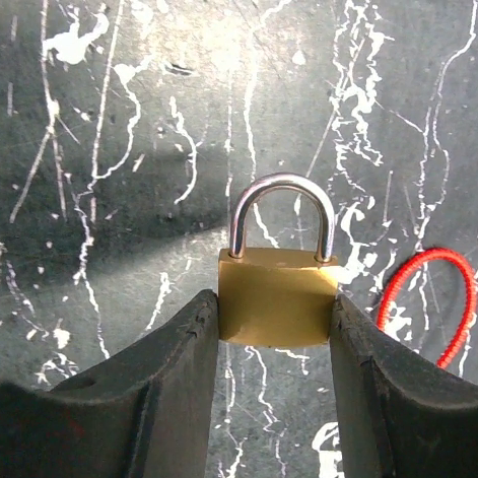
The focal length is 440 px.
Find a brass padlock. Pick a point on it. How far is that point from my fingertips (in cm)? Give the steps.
Where the fingertips would meet: pixel (274, 300), depth ~ 14.9 cm
Brass padlock: pixel (275, 281), depth ~ 13.2 cm
Forward = object depth - fingertip depth = 13.2 - 14.9 = -1.7 cm
Right of the fingertips ~ 0.1 cm
Down from the fingertips ~ -0.8 cm
Distance = sqrt(forward**2 + right**2 + down**2) = sqrt((-1.7)**2 + 0.1**2 + (-0.8)**2) = 1.9 cm
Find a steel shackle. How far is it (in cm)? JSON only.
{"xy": [275, 182], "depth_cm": 12.4}
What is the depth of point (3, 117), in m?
0.142
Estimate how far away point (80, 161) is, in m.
0.156
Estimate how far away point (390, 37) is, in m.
0.186
